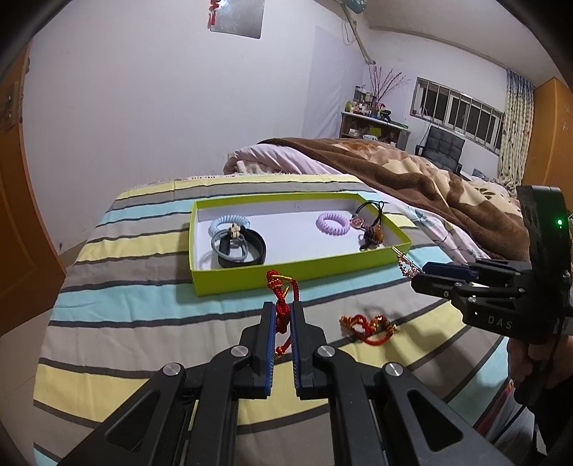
Question: Please report the distance between the lens and point (x=240, y=245). Report lengths in millimetres. No need to be exact.
Answer: The range from the camera to point (x=240, y=245) is 274 mm.

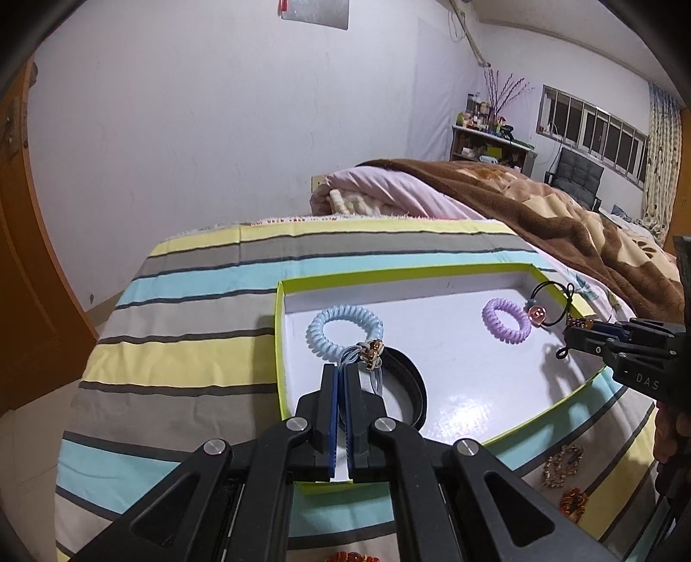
Question: Please report the distance between the lens and point (x=369, y=461). Report lengths in millimetres. No need to be exact.
Answer: The range from the camera to point (x=369, y=461) is 67 mm.

